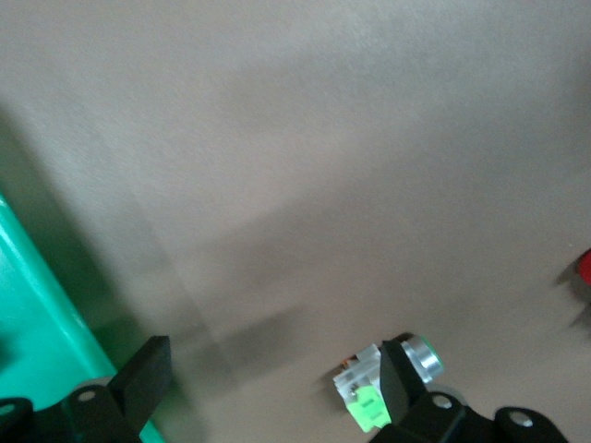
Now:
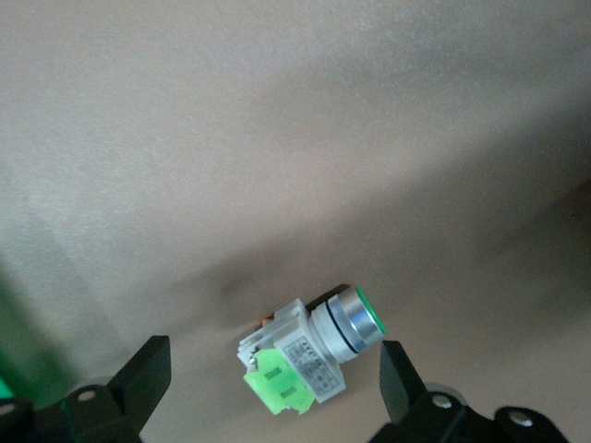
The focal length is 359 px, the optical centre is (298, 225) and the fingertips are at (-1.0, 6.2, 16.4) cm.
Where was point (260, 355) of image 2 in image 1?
[360, 391]
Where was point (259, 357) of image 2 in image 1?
[359, 392]
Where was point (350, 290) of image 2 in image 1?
[416, 338]
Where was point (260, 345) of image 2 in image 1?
[357, 383]
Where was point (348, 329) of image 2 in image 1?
[419, 366]
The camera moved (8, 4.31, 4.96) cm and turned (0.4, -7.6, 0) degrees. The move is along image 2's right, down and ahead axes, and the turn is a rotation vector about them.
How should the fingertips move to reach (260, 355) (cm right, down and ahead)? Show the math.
Match in image 1: (360, 391)
Lens distortion: small
Corrected for the turn = (360, 391) rotated by (-0.4, 7.6, 0) degrees = (411, 400)
Shift in x = 411 − 260 = 151 px
Pixels from centre = 411 − 298 = 113 px
Depth = (focal length × move right − pixels from centre × move ahead) ÷ shift = (359 × 8 − 113 × 4.96) ÷ 151 = (2872 − 560.48) ÷ 151 = 2311.52 ÷ 151 = 15.3 cm
Right of the camera = (x − centre x) × depth ÷ focal length = (260 − 298) × 15.3 ÷ 359 = -1.6 cm
Down from the camera = (y − centre y) × depth ÷ focal length = (355 − 225) × 15.3 ÷ 359 = 5.5 cm
Offset = (right, down, depth) − fingertips = (-1.6, 5.5, 15.3) − (-1.0, 6.2, 16.4) = (-0.6, -0.7, -1.1) cm
Would closing now pinch that exact spot? yes
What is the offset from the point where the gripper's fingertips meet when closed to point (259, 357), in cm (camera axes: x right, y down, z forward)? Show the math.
Match in image 1: (359, 392)
Lens distortion: small
Corrected for the turn = (359, 392) rotated by (-0.4, 7.6, 0) degrees = (410, 401)
Shift in x = 410 − 259 = 151 px
Pixels from centre = 410 − 298 = 112 px
Depth = (focal length × move right − pixels from centre × move ahead) ÷ shift = (359 × 8 − 112 × 4.96) ÷ 151 = (2872 − 555.52) ÷ 151 = 2316.48 ÷ 151 = 15.3 cm
Right of the camera = (x − centre x) × depth ÷ focal length = (259 − 298) × 15.3 ÷ 359 = -1.7 cm
Down from the camera = (y − centre y) × depth ÷ focal length = (357 − 225) × 15.3 ÷ 359 = 5.6 cm
Offset = (right, down, depth) − fingertips = (-1.7, 5.6, 15.3) − (-1.0, 6.2, 16.4) = (-0.7, -0.6, -1.1) cm
Would closing now pinch that exact spot? yes
